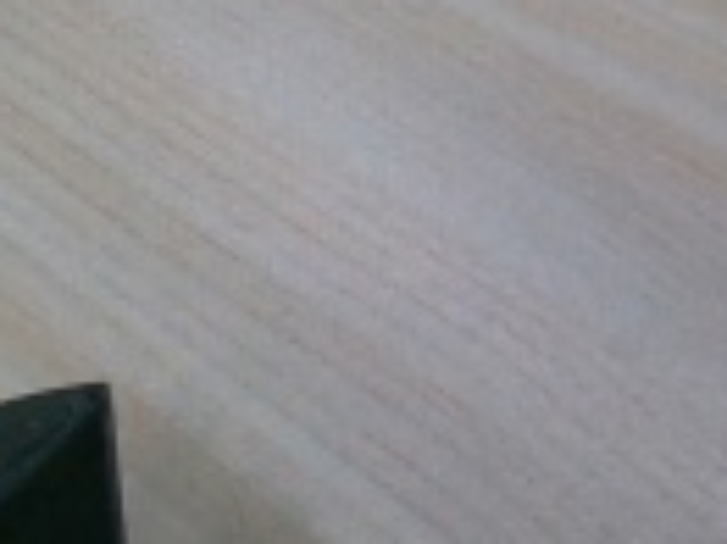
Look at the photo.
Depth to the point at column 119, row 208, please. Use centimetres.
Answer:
~12.5 centimeters
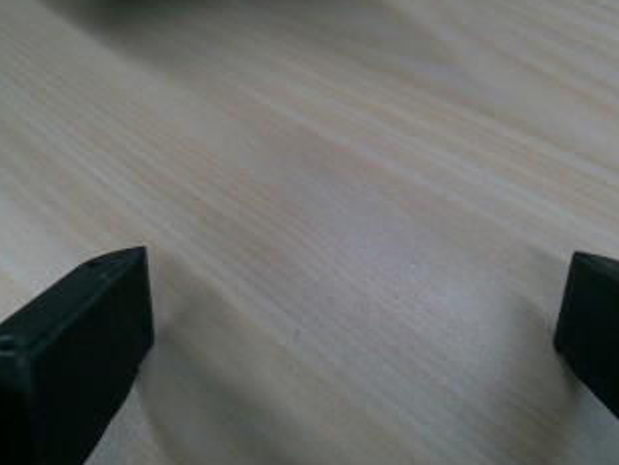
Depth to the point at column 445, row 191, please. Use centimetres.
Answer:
~11.7 centimeters
